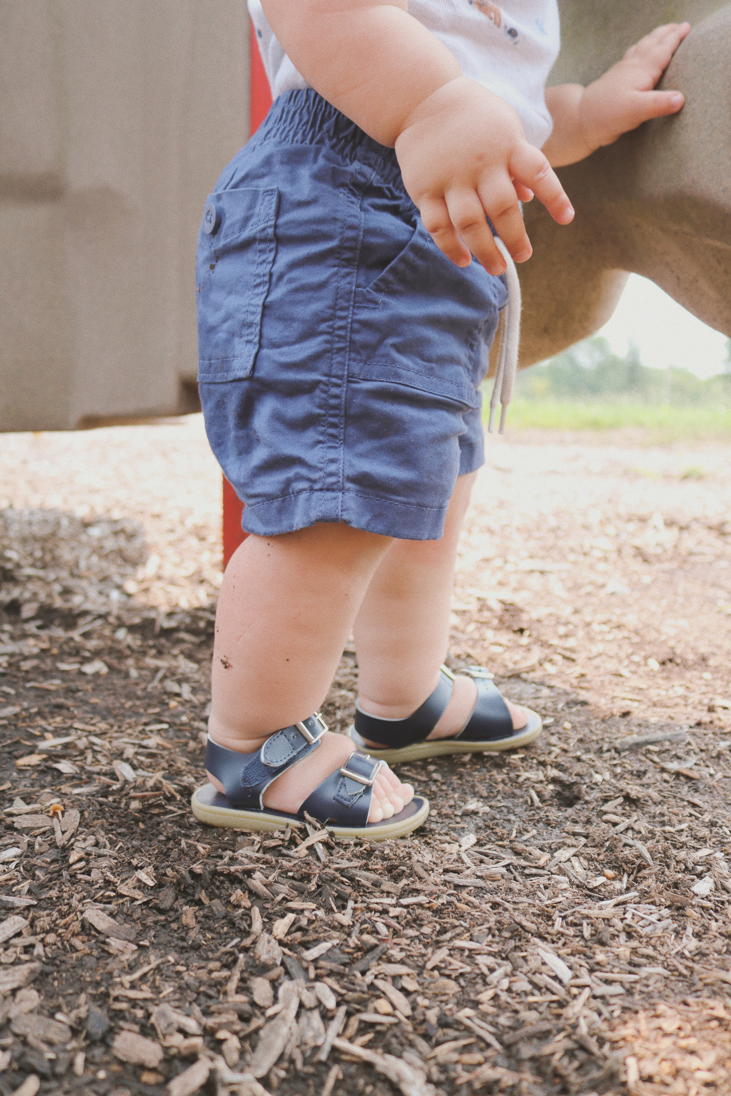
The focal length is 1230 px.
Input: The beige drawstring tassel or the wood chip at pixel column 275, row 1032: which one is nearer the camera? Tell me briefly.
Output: The wood chip.
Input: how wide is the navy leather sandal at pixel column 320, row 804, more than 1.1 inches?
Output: yes
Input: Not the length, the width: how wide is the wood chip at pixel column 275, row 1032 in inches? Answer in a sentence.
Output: I'd say 0.5 inches.
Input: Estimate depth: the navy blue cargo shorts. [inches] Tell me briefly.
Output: Roughly 25.1 inches from the viewpoint.
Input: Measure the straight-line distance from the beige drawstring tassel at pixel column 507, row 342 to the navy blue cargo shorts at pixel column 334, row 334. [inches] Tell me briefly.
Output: Roughly 3.9 inches.
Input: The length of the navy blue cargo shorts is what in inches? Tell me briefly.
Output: Somewhere around 9.3 inches.
